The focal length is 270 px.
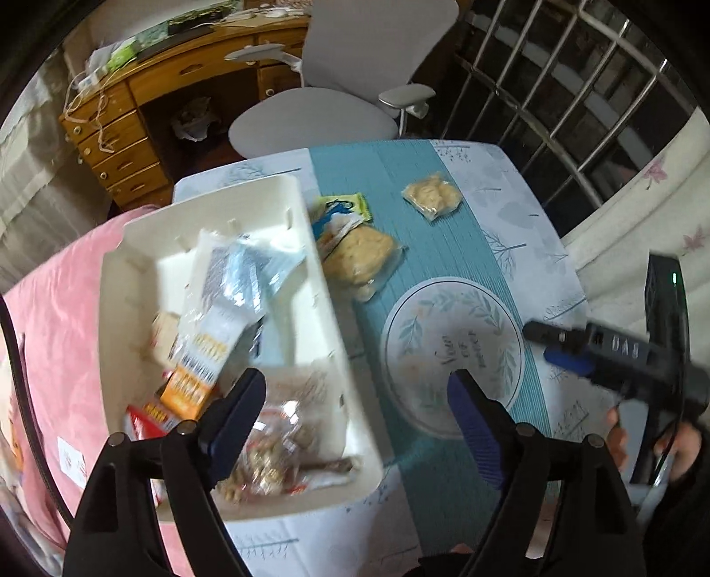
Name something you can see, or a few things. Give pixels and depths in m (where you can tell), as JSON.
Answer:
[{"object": "wooden desk", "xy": [133, 133]}, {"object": "small biscuit bag", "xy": [433, 195], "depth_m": 0.351}, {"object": "white bin", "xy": [337, 337], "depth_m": 0.211}, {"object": "orange-and-white pack", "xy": [209, 355], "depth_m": 0.223}, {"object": "green-and-blue packet", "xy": [342, 209], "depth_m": 0.323}, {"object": "grey office chair", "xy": [320, 116], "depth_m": 0.716}]

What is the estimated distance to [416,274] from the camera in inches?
13.46

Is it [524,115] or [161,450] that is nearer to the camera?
[161,450]

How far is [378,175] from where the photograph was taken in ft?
1.30

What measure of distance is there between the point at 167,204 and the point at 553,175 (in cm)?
158.2

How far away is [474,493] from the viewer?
25.3 cm

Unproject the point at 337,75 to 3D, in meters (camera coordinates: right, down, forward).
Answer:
(-0.057, -0.770, 0.699)

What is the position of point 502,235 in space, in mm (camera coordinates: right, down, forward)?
(242, -106, 389)

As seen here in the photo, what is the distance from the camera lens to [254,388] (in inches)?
4.06

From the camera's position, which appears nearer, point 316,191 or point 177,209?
point 177,209

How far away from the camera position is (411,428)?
0.908 ft

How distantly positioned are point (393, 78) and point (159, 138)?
102.8 centimetres

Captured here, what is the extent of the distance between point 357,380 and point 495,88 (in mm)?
852

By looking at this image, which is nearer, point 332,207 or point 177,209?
point 177,209

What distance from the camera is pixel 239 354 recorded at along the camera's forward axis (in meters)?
0.25

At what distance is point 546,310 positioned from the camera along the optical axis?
35.4cm

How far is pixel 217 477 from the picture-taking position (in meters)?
0.07

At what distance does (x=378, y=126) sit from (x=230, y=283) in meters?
0.73
